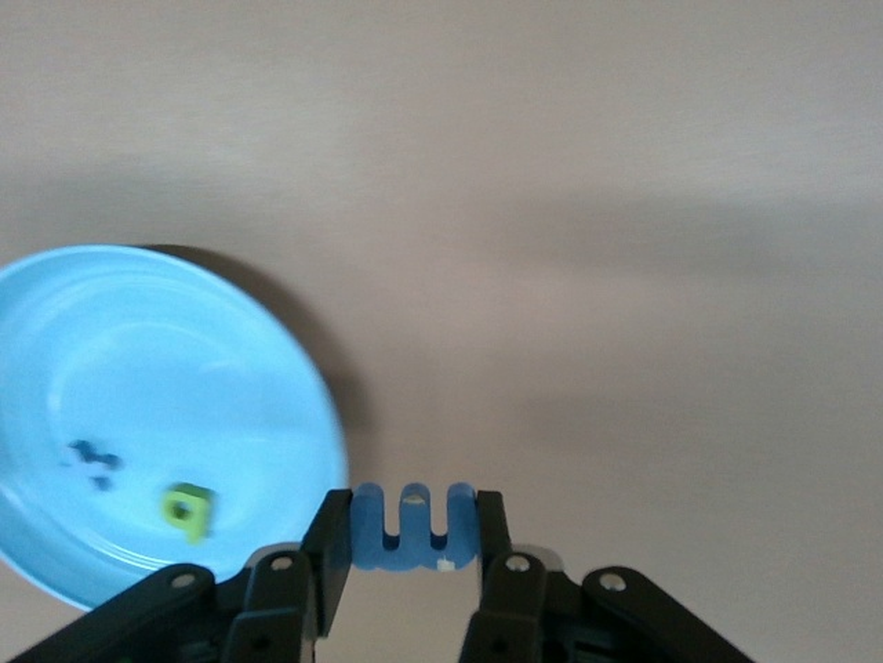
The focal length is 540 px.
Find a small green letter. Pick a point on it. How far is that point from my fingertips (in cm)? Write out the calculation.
Where the fingertips would meet: pixel (412, 539), depth ≈ 16.4 cm
Small green letter: pixel (185, 503), depth ≈ 28.1 cm
Ahead = object depth - fingertip depth = 28.1 - 16.4 = 11.7 cm
Right of the fingertips ≈ -12.7 cm
Down from the fingertips ≈ 2.5 cm
Straight-line distance = √(ahead² + right² + down²) = √(11.7² + (-12.7)² + 2.5²) = 17.4 cm
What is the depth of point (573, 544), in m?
0.283
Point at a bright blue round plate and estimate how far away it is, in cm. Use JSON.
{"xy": [170, 428], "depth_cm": 27.2}
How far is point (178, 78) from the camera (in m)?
0.232
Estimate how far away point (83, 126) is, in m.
0.239
